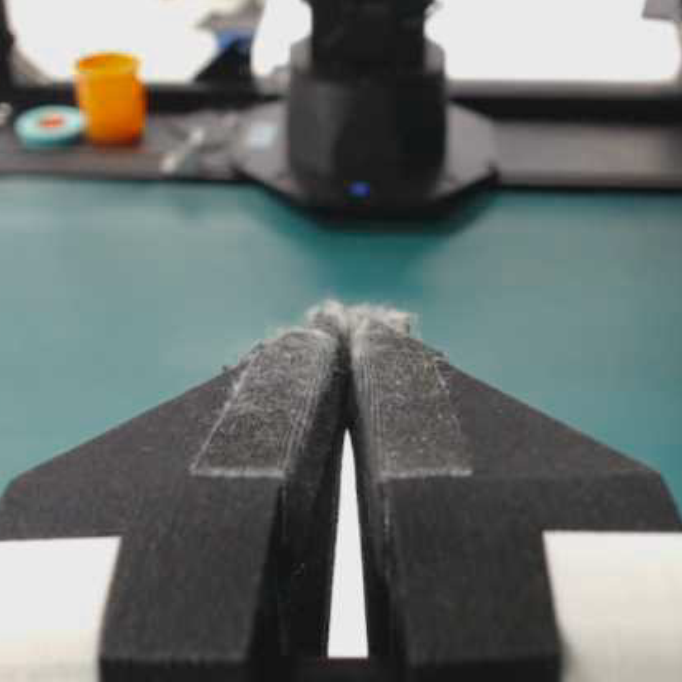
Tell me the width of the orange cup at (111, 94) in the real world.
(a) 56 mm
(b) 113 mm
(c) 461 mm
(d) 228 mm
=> a
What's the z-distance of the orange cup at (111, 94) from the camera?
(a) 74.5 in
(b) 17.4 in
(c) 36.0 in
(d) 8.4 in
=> c
